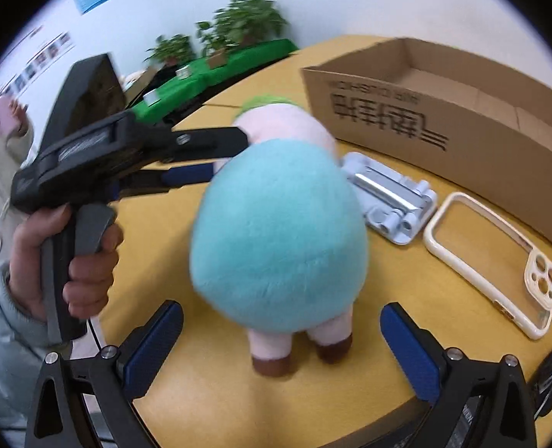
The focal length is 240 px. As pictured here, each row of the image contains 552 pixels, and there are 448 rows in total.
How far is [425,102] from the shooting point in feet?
0.506

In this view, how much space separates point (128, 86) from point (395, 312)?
1.522m

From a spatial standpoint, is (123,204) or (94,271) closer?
(94,271)

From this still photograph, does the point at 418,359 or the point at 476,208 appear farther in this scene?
the point at 476,208

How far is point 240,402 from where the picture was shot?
0.131 metres

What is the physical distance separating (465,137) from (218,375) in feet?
0.922

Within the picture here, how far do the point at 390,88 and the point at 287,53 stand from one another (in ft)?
3.981

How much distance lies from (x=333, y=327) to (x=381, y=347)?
4.7 centimetres

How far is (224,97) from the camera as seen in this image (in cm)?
50.7

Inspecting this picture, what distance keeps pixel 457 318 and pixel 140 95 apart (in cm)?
152.6

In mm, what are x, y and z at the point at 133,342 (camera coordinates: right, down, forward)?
(-55, 45, 69)

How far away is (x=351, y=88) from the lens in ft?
0.662

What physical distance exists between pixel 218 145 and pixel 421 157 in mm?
195

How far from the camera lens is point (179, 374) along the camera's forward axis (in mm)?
154

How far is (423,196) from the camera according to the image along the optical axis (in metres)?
0.168

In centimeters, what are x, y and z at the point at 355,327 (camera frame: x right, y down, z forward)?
(5.4, 7.0, 14.4)

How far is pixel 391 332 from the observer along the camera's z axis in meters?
0.093

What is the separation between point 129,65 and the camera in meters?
1.502

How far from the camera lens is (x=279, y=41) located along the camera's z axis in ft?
3.271

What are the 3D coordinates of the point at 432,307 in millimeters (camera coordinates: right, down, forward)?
(110, 58, 132)

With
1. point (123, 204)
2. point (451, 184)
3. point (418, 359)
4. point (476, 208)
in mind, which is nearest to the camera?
point (418, 359)

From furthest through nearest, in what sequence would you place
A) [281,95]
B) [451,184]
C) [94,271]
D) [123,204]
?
[281,95], [123,204], [451,184], [94,271]

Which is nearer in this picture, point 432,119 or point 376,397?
point 376,397
